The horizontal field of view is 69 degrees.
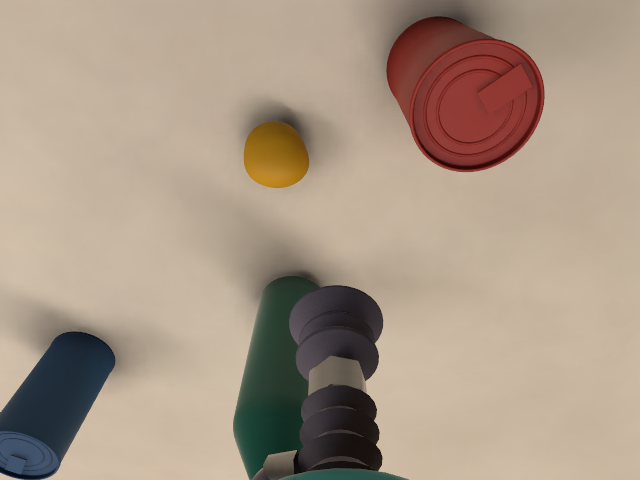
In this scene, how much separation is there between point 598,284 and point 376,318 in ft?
1.314

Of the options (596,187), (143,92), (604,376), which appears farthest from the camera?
(604,376)

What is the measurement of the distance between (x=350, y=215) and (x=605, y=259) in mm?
236

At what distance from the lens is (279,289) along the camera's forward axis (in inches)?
16.39

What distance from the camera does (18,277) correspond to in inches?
17.54

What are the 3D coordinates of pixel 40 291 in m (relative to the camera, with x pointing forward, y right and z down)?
(0.454, -0.274, 0.051)

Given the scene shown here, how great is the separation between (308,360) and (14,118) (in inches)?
14.68

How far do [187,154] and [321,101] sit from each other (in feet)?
0.387

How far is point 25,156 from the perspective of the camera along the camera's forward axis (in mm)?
382

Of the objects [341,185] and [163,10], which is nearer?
[163,10]

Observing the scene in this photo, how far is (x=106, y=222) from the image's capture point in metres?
0.412

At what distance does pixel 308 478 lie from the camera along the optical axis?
65 millimetres

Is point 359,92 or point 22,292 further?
point 22,292

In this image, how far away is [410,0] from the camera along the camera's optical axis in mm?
318

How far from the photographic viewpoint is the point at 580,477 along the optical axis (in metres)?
0.585

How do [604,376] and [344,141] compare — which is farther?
[604,376]

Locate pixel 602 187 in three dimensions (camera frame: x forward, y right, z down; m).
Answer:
(0.384, 0.235, -0.044)

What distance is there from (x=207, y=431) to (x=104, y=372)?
0.496 feet

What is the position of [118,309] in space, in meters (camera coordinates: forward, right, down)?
(0.463, -0.202, 0.070)

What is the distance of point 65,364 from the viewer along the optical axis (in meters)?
0.442

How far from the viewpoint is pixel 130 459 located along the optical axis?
1.927 feet

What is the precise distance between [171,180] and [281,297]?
137 millimetres

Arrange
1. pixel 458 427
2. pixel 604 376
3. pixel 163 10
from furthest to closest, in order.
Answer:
pixel 458 427
pixel 604 376
pixel 163 10
